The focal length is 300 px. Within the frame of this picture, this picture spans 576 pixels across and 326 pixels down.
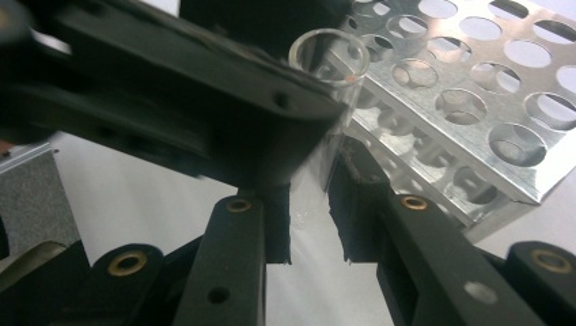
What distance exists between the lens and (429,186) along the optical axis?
131 mm

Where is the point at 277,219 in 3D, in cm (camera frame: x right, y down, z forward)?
(-0.2, 1.5, 8.2)

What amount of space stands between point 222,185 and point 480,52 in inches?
5.89

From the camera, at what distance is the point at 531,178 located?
0.095m

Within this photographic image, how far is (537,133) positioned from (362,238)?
0.078 m

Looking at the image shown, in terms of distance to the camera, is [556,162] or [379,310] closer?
[556,162]

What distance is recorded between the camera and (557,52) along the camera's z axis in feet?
0.409

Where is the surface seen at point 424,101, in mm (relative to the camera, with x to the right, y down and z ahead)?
(54, -25, 115)

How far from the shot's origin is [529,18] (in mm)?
138

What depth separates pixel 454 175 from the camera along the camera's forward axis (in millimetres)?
119

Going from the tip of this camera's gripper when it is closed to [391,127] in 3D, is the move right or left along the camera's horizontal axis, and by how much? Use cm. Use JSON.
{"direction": "right", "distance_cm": 4.1}

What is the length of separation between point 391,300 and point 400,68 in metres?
0.094

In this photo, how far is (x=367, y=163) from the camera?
0.287ft

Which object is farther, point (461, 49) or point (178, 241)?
point (178, 241)

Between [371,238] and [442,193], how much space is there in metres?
0.063

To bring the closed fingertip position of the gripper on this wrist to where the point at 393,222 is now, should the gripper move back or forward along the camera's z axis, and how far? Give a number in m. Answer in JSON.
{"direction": "back", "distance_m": 0.040}

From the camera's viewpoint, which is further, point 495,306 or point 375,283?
point 375,283

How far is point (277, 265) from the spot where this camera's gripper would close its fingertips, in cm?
6.3

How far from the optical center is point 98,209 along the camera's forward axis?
0.179 meters

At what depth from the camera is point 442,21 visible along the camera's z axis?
14.0 cm

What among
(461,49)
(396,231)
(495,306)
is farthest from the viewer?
(461,49)

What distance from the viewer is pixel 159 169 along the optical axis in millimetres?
192

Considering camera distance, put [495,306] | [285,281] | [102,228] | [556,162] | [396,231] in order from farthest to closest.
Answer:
[102,228] > [285,281] > [556,162] > [396,231] > [495,306]

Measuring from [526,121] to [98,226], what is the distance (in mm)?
216

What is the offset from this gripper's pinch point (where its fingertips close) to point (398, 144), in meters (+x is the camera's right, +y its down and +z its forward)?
(0.044, -0.017, 0.027)

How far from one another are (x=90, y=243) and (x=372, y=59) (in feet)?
0.592

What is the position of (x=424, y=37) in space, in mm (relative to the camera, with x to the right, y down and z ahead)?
(63, -58, 134)
